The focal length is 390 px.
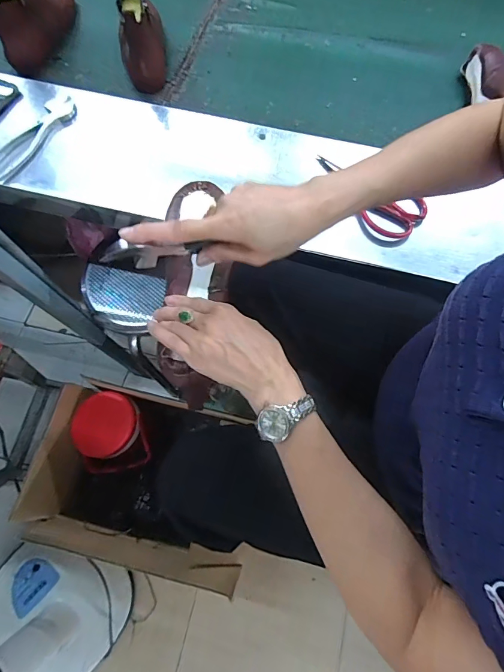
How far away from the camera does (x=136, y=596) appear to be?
1145mm

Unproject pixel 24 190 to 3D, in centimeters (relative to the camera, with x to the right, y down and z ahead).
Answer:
(-35.8, -23.7, 61.4)

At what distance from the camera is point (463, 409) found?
0.223 meters

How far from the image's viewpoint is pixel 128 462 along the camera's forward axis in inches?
40.22

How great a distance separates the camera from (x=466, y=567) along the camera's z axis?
0.212 meters

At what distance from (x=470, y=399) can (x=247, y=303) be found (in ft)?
1.283

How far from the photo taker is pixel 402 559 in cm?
31.6

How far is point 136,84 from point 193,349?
24.85 inches

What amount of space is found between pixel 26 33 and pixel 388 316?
0.816 m

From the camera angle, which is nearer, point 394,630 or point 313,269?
point 394,630

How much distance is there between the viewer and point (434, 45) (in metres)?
0.721

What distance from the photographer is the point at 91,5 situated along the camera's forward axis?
29.79 inches

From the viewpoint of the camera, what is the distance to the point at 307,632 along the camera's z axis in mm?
1147

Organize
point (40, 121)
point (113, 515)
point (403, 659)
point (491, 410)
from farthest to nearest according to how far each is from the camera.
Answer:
point (113, 515), point (40, 121), point (403, 659), point (491, 410)

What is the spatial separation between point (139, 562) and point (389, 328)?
0.666 meters

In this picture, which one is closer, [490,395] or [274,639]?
[490,395]

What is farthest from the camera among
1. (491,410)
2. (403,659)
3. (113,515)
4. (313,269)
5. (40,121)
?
(113,515)

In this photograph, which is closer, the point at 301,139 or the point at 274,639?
the point at 301,139

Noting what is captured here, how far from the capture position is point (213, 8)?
2.512 feet

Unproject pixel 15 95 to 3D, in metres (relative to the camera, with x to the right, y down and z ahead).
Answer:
(-0.413, -0.427, 0.659)

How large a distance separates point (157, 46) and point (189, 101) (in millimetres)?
100

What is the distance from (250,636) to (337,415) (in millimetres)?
864

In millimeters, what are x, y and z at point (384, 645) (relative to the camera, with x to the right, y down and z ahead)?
(96, 214, 300)
